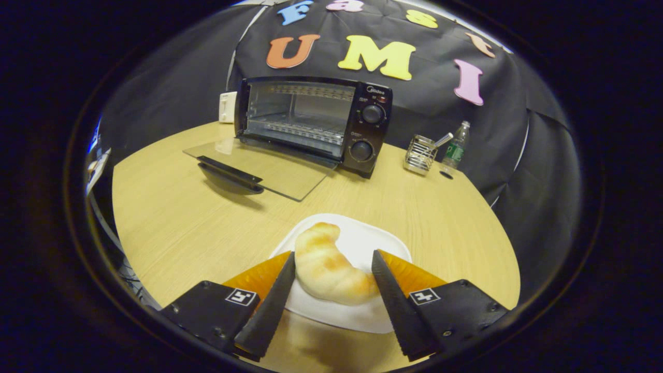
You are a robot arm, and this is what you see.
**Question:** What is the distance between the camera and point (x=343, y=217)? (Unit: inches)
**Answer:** That's 8.0 in.

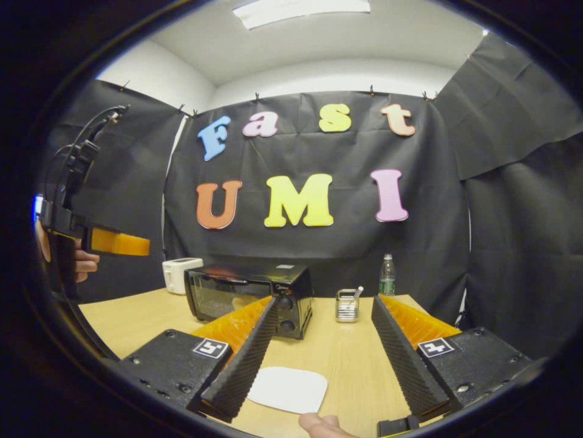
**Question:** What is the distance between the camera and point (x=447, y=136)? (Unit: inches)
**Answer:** That's 30.7 in.

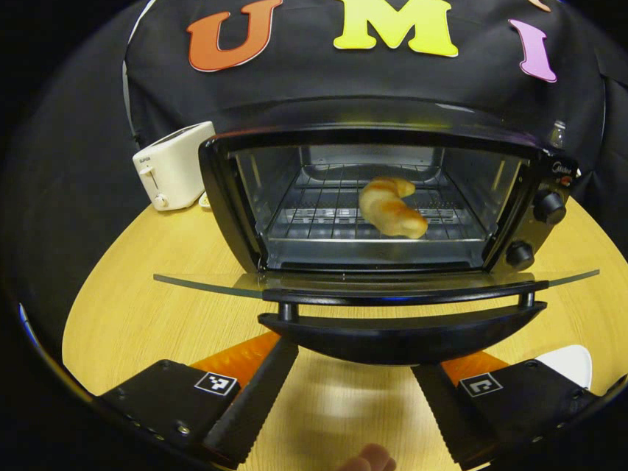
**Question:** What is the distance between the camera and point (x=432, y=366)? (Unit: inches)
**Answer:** That's 3.3 in.

